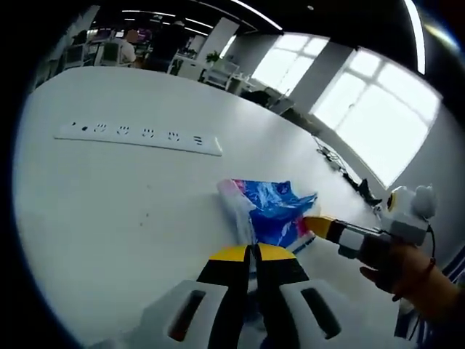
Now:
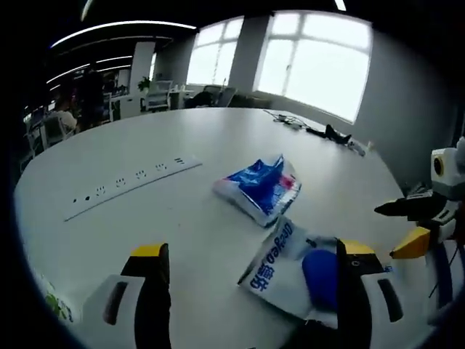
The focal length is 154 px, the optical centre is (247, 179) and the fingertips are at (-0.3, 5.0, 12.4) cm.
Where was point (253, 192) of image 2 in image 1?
[261, 222]
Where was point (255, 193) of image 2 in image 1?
[261, 225]
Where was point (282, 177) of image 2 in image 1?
[300, 217]
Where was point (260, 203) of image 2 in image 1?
[259, 239]
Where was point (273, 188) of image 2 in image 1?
[284, 226]
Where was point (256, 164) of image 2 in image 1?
[281, 185]
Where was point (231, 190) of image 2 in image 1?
[238, 206]
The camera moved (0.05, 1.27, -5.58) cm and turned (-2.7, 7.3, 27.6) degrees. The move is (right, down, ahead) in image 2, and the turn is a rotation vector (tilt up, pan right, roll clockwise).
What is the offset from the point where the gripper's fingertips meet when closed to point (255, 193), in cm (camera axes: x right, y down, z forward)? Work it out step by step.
Same point in image 1: (261, 225)
Lens distortion: small
Without the rotation = (261, 225) rotated by (2.7, -7.3, -27.6) degrees = (260, 210)
Shift in y = 210 - 193 = 17 px
Pixels from centre = 210 - 179 = 31 px
Depth = (focal length × move down - pixels from centre × move ahead) / shift = (154 × 1.27 - 31 × (-5.58)) / 17 = (195.58 - (-172.98)) / 17 = 368.56 / 17 = 21.7 cm
Right of the camera = (x - centre x) × depth / focal length = (255 - 247) × 21.7 / 154 = 1.1 cm
Down from the camera = (y - centre y) × depth / focal length = (193 - 179) × 21.7 / 154 = 2.0 cm
Offset = (right, down, depth) - fingertips = (1.1, 2.0, 21.7) - (-0.3, 5.0, 12.4) = (1.4, -3.0, 9.3) cm
Would closing now pinch that exact spot? no
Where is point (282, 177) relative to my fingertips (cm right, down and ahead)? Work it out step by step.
Same point in image 1: (300, 217)
Lens distortion: small
Without the rotation = (300, 217) rotated by (2.7, -7.3, -27.6) degrees = (288, 185)
Shift in y = 185 - 177 = 8 px, too small to triangulate
Depth by eye ≈ 28.0 cm
Right of the camera = (x - centre x) × depth / focal length = (282 - 247) × 28.0 / 154 = 6.4 cm
Down from the camera = (y - centre y) × depth / focal length = (177 - 179) × 28.0 / 154 = -0.4 cm
Offset = (right, down, depth) - fingertips = (6.4, -0.4, 28.0) - (-0.3, 5.0, 12.4) = (6.7, -5.4, 15.6) cm
Would closing now pinch that exact spot? no
